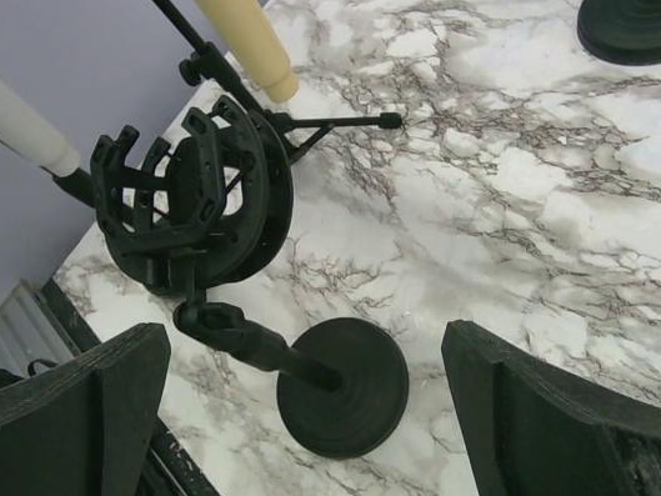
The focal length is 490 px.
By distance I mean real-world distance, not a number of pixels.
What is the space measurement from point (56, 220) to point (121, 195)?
0.463 meters

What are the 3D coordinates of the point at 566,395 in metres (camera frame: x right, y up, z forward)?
(0.041, -0.026, 0.084)

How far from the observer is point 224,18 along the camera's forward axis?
11.87 inches

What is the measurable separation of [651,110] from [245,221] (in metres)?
0.338

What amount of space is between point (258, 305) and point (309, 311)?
0.186 ft

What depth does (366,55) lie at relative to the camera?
545 millimetres

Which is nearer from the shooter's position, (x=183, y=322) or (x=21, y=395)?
(x=21, y=395)

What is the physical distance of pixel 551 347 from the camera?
335 millimetres

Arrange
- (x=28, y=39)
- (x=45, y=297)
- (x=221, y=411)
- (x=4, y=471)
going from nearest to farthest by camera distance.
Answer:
1. (x=4, y=471)
2. (x=221, y=411)
3. (x=28, y=39)
4. (x=45, y=297)

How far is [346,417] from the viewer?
358mm

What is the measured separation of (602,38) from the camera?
0.409m

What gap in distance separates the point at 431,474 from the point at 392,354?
3.46 inches

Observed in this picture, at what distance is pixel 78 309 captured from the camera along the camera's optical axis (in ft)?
1.893

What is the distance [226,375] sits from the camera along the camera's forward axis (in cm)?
44.2

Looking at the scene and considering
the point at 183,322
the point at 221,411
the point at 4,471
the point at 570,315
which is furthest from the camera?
the point at 221,411

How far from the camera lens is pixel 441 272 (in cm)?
39.4

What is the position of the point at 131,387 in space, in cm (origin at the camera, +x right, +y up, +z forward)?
(-5.0, -3.5, 12.0)

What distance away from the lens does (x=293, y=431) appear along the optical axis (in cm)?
37.4

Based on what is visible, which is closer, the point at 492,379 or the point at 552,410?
the point at 552,410

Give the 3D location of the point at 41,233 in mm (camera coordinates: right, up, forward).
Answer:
(-383, 20, 642)

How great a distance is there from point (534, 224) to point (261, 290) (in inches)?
9.68

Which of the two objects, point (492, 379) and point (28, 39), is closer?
point (492, 379)

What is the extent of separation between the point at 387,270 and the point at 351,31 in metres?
0.313
